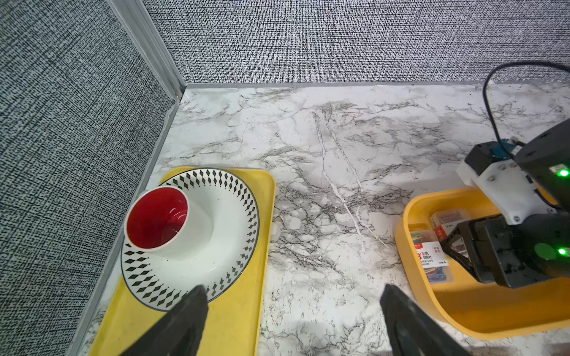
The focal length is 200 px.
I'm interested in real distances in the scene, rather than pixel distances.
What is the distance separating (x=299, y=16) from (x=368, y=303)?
51.2 centimetres

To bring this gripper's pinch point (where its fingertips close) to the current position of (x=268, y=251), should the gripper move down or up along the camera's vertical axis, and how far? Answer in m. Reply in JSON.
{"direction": "down", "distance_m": 0.053}

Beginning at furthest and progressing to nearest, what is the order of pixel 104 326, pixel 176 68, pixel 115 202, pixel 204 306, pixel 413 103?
pixel 176 68
pixel 413 103
pixel 115 202
pixel 104 326
pixel 204 306

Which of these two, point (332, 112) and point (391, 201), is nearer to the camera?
point (391, 201)

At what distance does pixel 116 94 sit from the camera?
1.246 feet

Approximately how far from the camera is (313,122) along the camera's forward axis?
16.99 inches

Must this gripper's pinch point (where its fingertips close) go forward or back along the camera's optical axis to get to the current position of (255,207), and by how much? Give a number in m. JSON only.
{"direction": "forward", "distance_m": 0.211}

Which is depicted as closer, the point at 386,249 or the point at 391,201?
the point at 386,249

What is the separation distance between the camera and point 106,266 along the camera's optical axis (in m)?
0.353

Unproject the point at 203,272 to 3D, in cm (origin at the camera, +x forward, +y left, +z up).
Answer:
(29.4, 13.0, -12.7)

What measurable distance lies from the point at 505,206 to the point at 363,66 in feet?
1.339

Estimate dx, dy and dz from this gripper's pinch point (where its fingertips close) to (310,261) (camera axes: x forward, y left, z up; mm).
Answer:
(211, -30, -65)

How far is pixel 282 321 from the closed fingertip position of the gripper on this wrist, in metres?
0.221

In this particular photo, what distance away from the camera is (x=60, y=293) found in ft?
0.971

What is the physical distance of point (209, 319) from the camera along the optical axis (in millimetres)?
274

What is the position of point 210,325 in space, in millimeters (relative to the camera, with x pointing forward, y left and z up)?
(271, 111, -184)

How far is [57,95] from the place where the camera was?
292 mm

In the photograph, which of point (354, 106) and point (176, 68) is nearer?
point (354, 106)

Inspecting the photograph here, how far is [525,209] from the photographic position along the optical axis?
19.2cm

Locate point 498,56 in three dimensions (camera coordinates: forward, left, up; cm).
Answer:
(46.9, -48.8, 27.7)

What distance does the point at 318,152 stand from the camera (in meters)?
0.396

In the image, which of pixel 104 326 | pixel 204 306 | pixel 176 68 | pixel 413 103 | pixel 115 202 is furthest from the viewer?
pixel 176 68

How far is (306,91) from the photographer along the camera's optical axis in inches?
18.73

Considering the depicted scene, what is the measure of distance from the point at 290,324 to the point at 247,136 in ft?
1.052

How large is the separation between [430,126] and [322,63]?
0.277 m

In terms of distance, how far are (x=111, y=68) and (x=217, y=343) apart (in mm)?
474

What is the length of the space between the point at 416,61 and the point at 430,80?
55 mm
